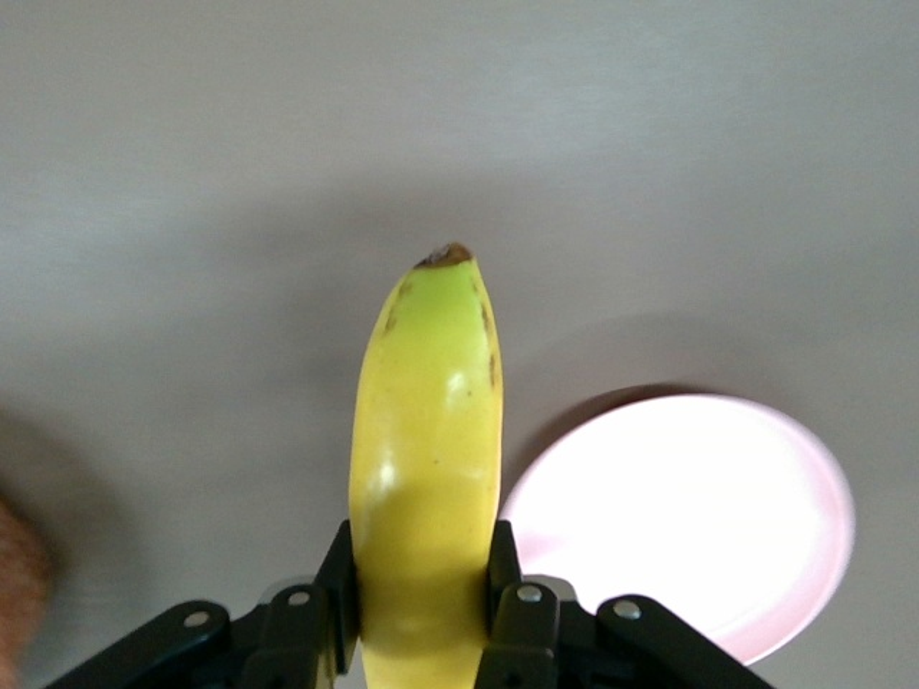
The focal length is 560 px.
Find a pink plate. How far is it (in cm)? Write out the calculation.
Position in the image: (704, 517)
Endpoints: (537, 459), (846, 567)
Size in the image = sqrt((846 - 537)^2 + (567 - 459)^2) = 327 px
True size: about 18.7 cm
Distance from the camera = focal length * true size / size in the image = 560 * 18.7 / 327 = 32.0 cm
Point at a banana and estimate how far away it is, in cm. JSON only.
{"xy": [430, 447], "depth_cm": 12.5}
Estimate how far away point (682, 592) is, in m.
0.34
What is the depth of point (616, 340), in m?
0.30
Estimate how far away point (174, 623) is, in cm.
10.6
